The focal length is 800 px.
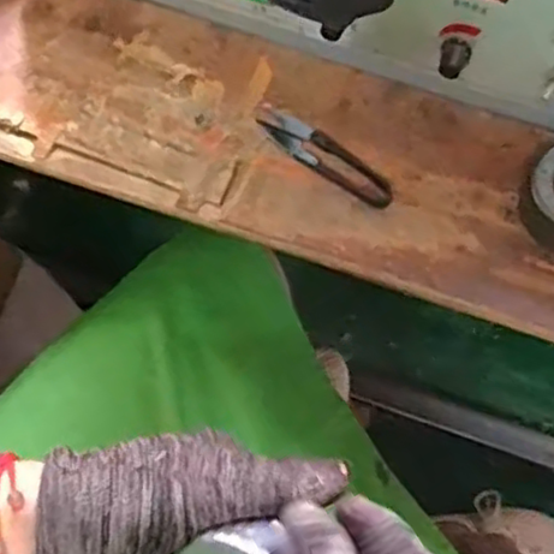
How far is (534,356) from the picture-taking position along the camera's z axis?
1.119m

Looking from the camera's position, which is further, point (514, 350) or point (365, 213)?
point (514, 350)

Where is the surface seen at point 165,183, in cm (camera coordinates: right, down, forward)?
(-6.9, -5.9, 50.8)

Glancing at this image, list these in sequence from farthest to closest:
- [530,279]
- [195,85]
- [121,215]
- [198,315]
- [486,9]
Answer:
[121,215] → [198,315] → [195,85] → [530,279] → [486,9]

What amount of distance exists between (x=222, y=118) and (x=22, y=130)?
128mm

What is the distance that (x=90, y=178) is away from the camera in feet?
1.699

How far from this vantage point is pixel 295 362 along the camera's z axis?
0.631 metres

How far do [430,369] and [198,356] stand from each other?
595 millimetres

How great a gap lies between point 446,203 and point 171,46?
21.2 centimetres

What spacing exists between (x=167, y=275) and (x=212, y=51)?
6.58 inches

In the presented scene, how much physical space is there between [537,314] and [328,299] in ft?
2.188

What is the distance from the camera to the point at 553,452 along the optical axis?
1012mm

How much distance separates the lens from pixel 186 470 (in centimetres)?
32.2

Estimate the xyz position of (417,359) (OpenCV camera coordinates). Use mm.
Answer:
(197, 116, 1105)

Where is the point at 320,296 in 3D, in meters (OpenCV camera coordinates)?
(0.062, 0.027, 1.137)

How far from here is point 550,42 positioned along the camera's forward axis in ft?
1.347

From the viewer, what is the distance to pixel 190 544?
0.328 metres

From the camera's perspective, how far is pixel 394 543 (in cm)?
28.1

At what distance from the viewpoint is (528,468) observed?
103.2 cm

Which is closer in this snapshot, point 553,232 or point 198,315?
point 553,232

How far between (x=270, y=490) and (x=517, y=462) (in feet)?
2.622

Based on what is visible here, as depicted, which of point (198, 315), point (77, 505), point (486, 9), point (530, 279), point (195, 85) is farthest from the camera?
point (198, 315)
